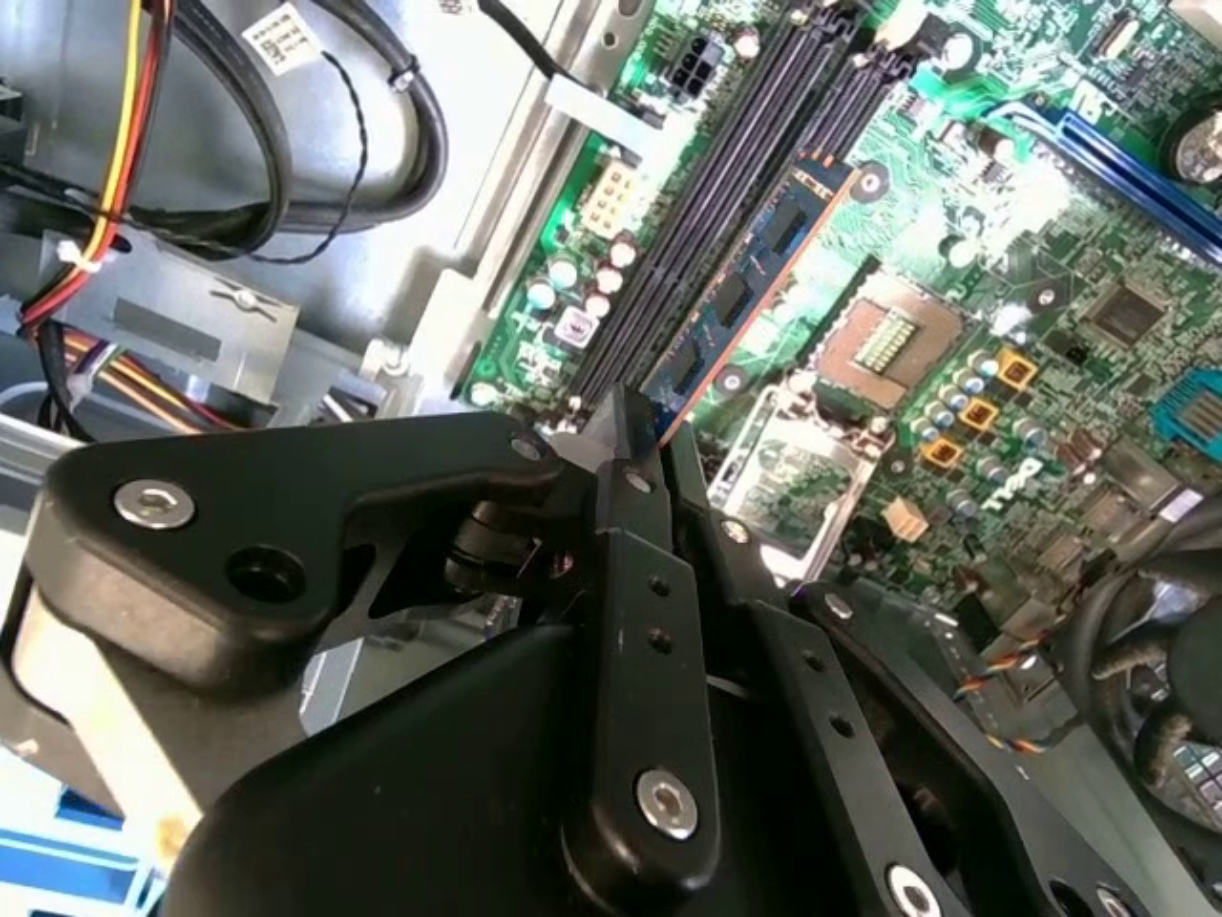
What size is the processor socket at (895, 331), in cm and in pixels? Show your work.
True size ≈ 3.9 cm
Opposite edges: (854, 393), (923, 292)
Size in pixels = √((923 − 854)² + (393 − 292)²) = 122 px
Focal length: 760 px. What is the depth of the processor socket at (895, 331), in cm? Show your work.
Depth = focal length × true size ÷ size in pixels = 760 × 3.9 ÷ 122 = 24.3 cm
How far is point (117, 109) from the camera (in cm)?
21.3
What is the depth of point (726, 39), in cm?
20.3
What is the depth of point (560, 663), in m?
0.081
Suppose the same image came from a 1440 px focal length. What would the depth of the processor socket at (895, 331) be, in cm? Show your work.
Depth = focal length × true size ÷ size in pixels = 1440 × 3.9 ÷ 122 = 46.0 cm
